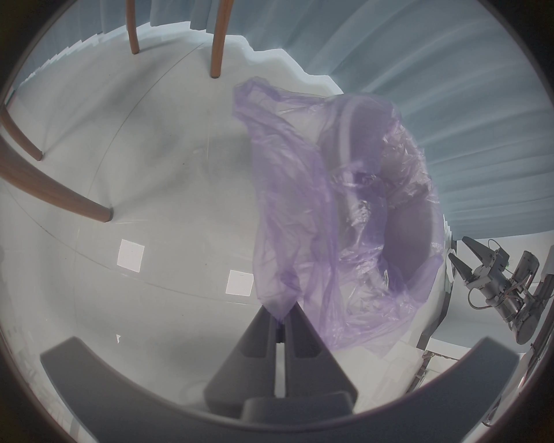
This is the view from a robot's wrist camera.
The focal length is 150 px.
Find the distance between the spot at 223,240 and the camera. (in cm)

The depth is 28.0cm.

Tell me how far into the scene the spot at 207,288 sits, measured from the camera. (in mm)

Looks like 259mm.

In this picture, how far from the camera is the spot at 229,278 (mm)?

Looks like 277mm.

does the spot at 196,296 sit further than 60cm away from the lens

no

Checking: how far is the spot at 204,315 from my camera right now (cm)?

The depth is 24.8cm.

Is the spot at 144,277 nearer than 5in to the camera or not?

no

